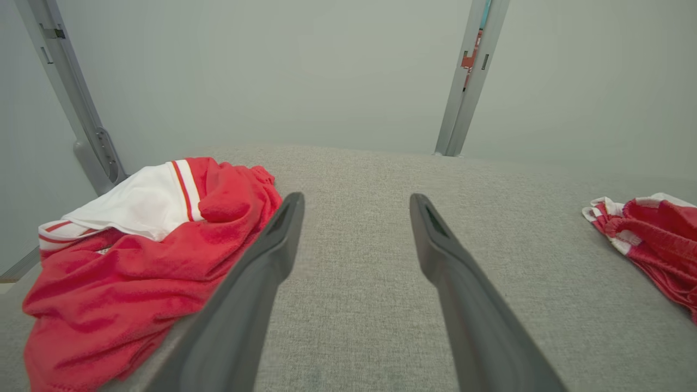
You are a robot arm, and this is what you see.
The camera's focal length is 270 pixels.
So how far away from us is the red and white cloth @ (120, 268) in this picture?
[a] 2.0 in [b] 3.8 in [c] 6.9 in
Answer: c
